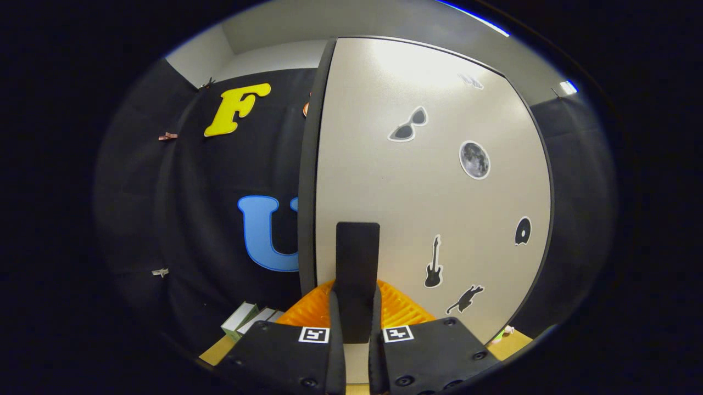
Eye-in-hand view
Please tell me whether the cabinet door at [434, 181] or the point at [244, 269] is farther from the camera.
point at [244, 269]
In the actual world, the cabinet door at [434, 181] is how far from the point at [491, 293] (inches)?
7.1
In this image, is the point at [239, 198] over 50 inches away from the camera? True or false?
False.
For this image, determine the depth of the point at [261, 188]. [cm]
55.6
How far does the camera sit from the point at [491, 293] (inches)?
5.9
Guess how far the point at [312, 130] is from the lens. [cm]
14.4
